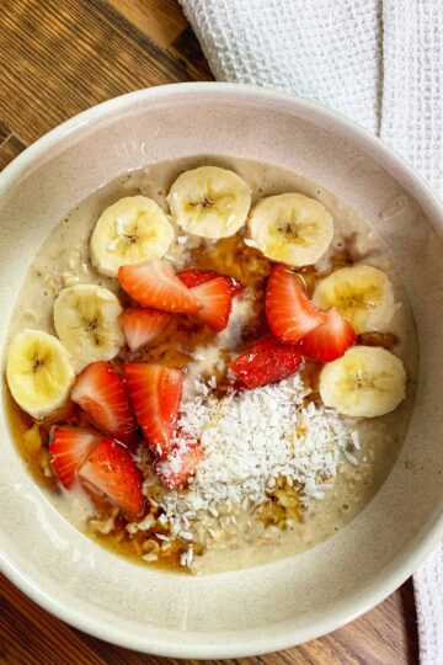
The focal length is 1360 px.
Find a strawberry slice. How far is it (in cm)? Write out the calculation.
Position in the image: (155, 402)
Endpoints: (148, 365), (165, 455)
Span in pixels = sqrt((165 - 148)^2 + (455 - 365)^2) = 92 px
Physical span: about 3.3 cm
Distance = focal length * physical span / span in pixels = 1360 * 3.3 / 92 = 48.8 cm
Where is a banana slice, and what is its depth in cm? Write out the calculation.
Position in the image: (38, 372)
Endpoints: (32, 330), (46, 415)
Span in pixels = sqrt((46 - 32)^2 + (415 - 330)^2) = 86 px
Physical span: about 3.1 cm
Distance = focal length * physical span / span in pixels = 1360 * 3.1 / 86 = 49.0 cm
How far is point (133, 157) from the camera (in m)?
0.503
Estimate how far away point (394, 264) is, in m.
0.505
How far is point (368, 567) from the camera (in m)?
0.488
